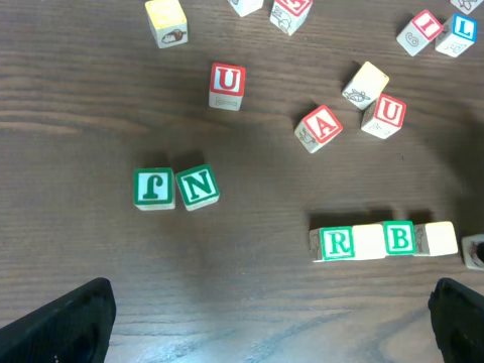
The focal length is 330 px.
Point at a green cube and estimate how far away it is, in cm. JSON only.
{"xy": [153, 185], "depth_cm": 26.1}
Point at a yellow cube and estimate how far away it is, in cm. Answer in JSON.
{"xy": [167, 19], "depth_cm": 29.5}
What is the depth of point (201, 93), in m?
0.319
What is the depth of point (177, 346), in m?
0.266
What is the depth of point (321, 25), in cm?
36.5
